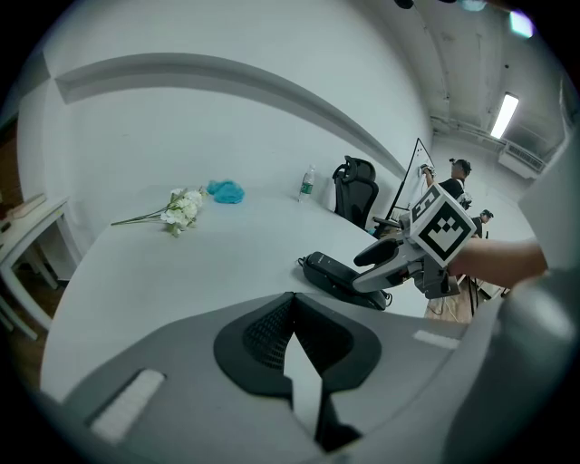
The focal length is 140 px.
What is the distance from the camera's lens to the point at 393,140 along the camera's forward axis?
55.16 inches

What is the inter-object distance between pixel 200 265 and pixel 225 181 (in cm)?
54.4

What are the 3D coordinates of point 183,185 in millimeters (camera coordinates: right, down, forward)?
(-674, -277, 704)

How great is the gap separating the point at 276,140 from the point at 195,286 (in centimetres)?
101.8

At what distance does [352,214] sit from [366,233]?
618mm

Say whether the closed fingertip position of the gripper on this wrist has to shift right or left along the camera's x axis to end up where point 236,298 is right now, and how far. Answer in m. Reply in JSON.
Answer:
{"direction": "left", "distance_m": 0.100}

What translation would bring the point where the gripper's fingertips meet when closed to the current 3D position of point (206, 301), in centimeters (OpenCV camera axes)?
(-14.6, 6.3, 7.5)

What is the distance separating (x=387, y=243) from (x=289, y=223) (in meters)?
0.347

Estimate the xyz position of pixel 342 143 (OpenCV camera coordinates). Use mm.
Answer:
(504, -857, 1188)

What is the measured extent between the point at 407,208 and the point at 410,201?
12.8cm

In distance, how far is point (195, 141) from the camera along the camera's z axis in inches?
24.96

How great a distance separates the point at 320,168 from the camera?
119.8cm

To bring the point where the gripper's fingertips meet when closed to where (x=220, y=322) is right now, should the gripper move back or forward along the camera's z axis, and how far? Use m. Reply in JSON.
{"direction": "back", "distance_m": 0.053}

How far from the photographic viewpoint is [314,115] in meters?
0.920

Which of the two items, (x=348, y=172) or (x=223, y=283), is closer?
(x=223, y=283)

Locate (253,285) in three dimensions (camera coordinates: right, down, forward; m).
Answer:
(-0.071, 0.106, 0.240)

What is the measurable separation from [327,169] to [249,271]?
1.268 metres

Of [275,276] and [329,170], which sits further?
[329,170]

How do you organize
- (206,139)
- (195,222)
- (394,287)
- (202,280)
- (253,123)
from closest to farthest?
(202,280) → (394,287) → (195,222) → (206,139) → (253,123)

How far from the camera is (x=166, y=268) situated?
20.6 cm

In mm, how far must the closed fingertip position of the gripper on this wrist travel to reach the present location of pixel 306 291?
164

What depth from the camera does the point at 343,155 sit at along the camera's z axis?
4.144 feet

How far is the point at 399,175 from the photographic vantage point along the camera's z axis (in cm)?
217.5

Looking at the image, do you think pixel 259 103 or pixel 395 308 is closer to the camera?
pixel 395 308

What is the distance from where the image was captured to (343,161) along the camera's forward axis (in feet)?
4.303

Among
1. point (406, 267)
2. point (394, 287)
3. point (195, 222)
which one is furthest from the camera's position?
point (195, 222)

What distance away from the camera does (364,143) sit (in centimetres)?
134.0
